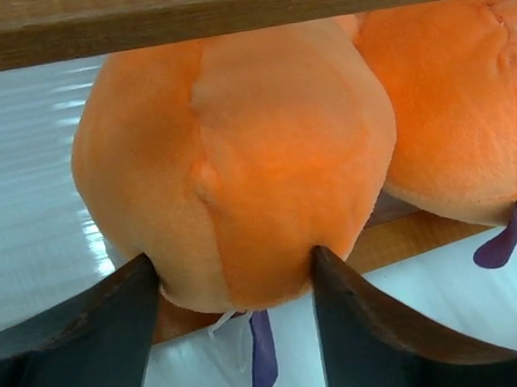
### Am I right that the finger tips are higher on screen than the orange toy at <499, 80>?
No.

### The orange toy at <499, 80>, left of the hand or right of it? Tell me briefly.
The orange toy at <499, 80>? right.

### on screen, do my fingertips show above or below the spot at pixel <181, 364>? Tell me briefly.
In the shot, the fingertips are above the spot at pixel <181, 364>.

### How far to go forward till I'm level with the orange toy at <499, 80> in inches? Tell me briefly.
The orange toy at <499, 80> is 1.8 inches ahead.

